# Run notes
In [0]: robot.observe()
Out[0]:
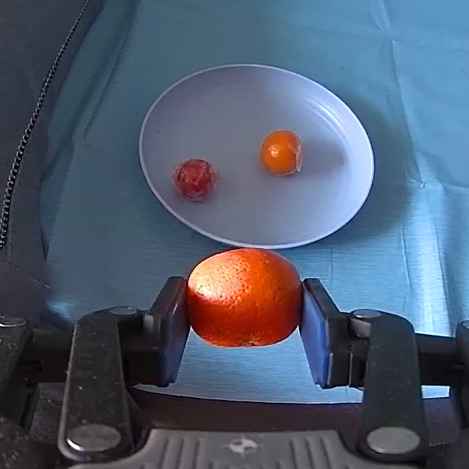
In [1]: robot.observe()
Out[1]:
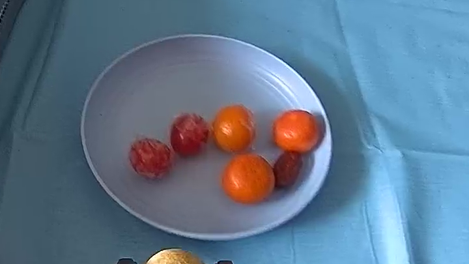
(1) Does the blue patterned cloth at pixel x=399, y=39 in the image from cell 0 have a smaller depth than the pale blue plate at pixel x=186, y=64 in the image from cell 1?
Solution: No
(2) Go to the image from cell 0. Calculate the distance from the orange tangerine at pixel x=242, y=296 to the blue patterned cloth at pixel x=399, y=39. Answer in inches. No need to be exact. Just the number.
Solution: 21
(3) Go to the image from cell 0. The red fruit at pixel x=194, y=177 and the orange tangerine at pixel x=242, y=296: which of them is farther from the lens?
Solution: red fruit
